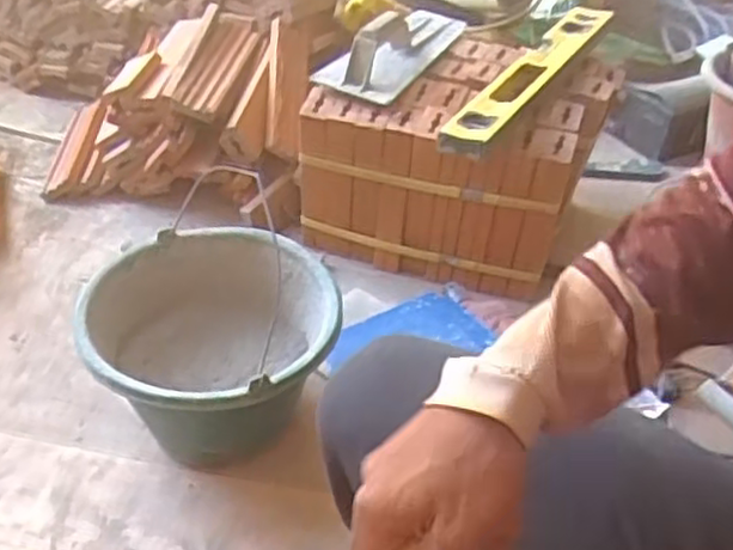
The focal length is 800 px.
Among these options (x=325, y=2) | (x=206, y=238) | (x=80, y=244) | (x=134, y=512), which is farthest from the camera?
(x=325, y=2)

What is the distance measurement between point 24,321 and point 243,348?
1.110 ft

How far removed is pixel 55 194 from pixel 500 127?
0.715 meters

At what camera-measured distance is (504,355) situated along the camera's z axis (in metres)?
0.395

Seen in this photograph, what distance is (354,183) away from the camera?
108.0cm

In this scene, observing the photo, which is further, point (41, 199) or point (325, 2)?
point (325, 2)

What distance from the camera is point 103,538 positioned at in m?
0.794

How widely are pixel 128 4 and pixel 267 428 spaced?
877 mm

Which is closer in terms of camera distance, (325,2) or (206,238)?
(206,238)

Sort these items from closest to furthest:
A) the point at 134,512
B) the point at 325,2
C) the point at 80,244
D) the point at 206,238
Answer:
the point at 134,512 < the point at 206,238 < the point at 80,244 < the point at 325,2

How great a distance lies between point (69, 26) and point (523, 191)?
0.897 metres

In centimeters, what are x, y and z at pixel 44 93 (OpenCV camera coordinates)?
(-61.7, -34.2, 150.9)

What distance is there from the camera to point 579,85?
1.082m

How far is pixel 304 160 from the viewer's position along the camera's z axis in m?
1.072

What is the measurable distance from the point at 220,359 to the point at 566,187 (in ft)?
1.523

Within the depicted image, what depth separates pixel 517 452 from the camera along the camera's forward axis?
0.379 m

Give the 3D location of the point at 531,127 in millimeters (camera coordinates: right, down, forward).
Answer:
(194, -175, 994)

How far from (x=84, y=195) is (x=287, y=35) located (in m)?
0.411

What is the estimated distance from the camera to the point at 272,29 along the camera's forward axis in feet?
4.246

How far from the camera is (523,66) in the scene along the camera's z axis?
1.071 meters

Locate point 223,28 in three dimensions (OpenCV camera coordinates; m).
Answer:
(-0.231, -0.384, 1.273)

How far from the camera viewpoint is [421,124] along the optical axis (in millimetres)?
1000
